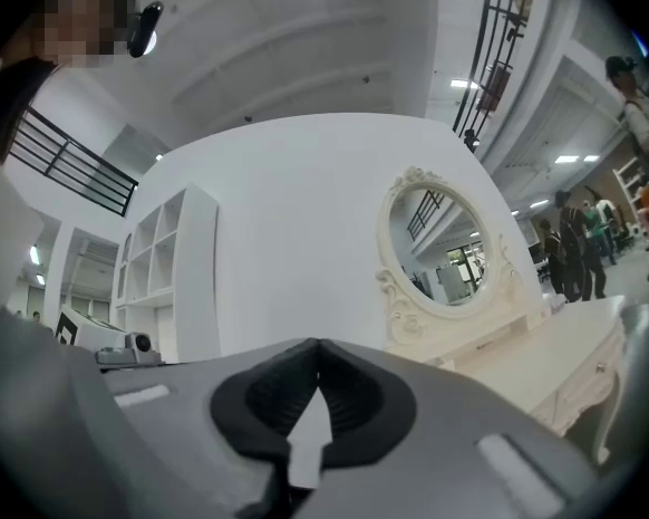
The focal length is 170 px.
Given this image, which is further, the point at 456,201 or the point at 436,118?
the point at 436,118

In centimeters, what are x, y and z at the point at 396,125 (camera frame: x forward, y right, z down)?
(91.4, 49.6, -90.8)

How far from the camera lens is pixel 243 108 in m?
3.439

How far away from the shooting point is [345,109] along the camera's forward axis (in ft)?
12.951

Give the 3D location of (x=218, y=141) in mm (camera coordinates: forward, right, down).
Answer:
(1336, -1096, -1222)

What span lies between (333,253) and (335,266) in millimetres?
58

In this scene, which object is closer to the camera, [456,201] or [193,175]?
[456,201]

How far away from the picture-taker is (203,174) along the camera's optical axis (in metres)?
1.202

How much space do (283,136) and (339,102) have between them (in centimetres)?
451.5

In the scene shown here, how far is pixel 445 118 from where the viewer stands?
2.628 m

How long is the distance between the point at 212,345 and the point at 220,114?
18.794 feet

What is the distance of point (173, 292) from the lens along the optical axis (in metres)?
0.596

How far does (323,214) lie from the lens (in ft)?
2.728

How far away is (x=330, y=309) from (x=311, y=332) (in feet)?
0.421

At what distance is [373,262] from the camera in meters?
0.721

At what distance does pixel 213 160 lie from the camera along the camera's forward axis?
1233mm

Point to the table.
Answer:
(542, 362)

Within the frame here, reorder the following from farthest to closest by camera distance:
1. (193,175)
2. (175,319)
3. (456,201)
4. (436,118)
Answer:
(436,118) → (193,175) → (456,201) → (175,319)
